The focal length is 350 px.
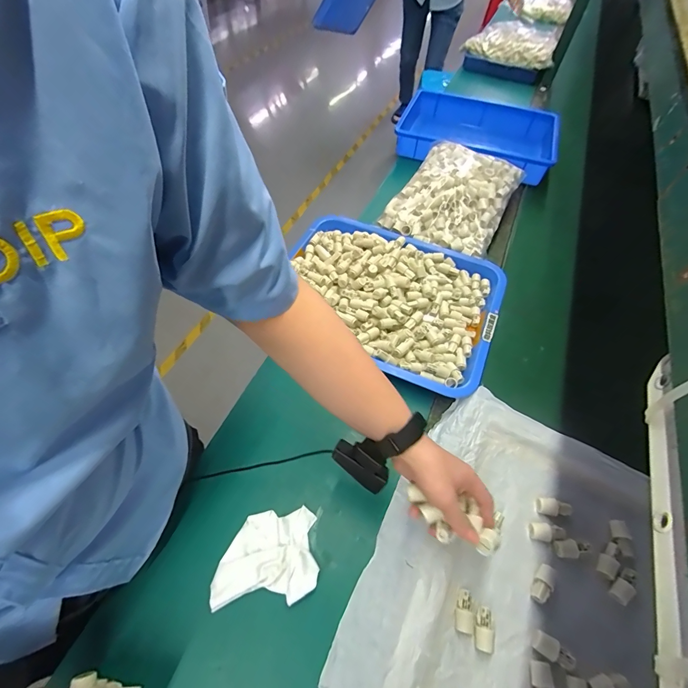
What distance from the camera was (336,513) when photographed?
504 millimetres

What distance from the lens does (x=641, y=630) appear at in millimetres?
443

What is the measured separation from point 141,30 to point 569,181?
46.46 inches

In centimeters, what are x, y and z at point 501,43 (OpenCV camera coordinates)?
(61.4, -117.5, 138.6)

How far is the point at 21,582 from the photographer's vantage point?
0.811 ft

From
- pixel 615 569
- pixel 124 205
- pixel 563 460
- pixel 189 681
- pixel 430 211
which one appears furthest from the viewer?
pixel 430 211

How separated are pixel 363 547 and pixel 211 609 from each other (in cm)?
20.2

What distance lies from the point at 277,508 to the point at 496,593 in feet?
1.009

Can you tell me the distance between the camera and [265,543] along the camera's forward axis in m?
0.476

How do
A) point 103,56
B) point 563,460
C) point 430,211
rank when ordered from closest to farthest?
point 103,56
point 563,460
point 430,211

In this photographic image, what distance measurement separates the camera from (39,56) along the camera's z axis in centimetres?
13.7

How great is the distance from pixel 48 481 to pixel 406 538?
1.352 ft

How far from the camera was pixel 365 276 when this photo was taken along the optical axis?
0.704 m

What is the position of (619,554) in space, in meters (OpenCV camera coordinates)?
(0.375, 0.286, 0.483)

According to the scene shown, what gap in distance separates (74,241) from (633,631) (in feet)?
2.277

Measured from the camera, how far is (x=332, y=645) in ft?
1.385

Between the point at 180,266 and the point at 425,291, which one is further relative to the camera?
the point at 425,291

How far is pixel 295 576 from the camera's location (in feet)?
1.461

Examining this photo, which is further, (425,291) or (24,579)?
(425,291)

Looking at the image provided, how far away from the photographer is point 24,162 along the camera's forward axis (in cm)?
14.9

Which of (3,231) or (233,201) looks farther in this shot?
(233,201)

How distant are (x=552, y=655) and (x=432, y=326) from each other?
0.476 m

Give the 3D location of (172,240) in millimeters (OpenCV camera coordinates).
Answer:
(-113, -68, 234)
